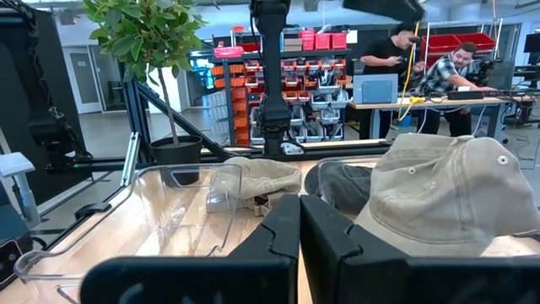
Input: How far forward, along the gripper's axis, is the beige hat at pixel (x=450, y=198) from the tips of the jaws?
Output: Depth-wise, along the approach, the beige hat at pixel (x=450, y=198) lies in front of the fingers by 14.1 cm.
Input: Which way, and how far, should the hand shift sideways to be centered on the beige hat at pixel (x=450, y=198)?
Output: To line the gripper up with the beige hat at pixel (x=450, y=198), it needs to move 16.6 cm right.
